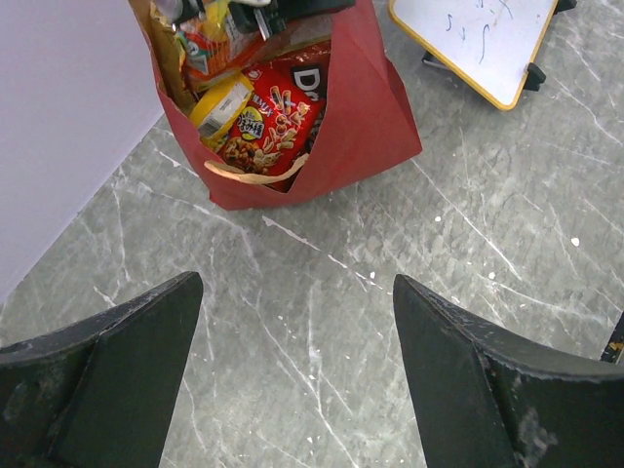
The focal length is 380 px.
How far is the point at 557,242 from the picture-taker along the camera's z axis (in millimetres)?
455

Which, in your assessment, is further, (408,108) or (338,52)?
(408,108)

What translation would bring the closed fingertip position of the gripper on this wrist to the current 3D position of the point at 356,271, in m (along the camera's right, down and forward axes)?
(0.057, 0.026, 0.341)

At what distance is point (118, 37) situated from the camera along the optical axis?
0.535 meters

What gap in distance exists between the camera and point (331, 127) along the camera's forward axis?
0.312 m

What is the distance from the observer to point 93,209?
0.606 m

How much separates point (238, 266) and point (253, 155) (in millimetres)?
165

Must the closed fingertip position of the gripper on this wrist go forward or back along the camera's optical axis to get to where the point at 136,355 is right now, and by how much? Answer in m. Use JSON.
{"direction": "back", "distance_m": 0.053}

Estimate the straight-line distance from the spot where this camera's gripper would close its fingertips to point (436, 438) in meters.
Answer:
0.068

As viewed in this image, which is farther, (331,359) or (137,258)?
(137,258)

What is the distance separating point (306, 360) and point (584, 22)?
24.58 inches

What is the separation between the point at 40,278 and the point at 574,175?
2.523 feet

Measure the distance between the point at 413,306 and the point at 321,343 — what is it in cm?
36.6

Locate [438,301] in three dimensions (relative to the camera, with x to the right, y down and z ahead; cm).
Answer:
(3.7, 1.9, 11.0)

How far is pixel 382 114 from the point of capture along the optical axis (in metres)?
0.387

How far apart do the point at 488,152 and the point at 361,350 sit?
0.313m

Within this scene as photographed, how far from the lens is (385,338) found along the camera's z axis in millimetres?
454

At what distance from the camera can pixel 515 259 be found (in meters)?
0.457

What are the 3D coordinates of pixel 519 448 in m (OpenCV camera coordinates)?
(0.034, 0.035, 0.062)

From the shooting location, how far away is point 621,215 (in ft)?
1.483

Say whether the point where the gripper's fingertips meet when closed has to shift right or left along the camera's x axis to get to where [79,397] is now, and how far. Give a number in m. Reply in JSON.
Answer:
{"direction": "left", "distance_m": 0.046}

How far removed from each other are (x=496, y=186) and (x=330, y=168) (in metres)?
0.269

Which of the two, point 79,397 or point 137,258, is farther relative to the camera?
point 137,258

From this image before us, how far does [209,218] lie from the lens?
55.9 centimetres

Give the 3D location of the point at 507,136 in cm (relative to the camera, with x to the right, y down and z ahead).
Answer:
(26.7, -13.7, 51.5)

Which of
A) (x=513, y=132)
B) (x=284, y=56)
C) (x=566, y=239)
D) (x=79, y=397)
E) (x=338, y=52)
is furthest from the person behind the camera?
(x=513, y=132)

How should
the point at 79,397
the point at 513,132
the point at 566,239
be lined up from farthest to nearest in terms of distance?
the point at 513,132
the point at 566,239
the point at 79,397
